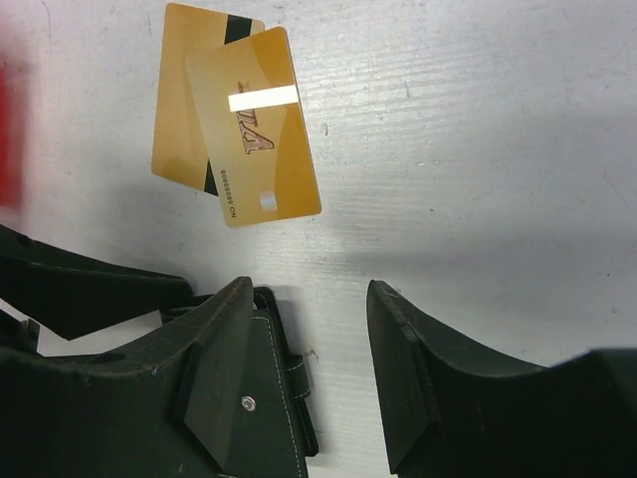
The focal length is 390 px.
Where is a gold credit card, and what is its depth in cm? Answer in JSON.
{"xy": [242, 82], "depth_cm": 18.3}
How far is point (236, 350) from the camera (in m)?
0.12
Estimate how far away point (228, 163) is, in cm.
19.7
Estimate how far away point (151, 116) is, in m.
0.20
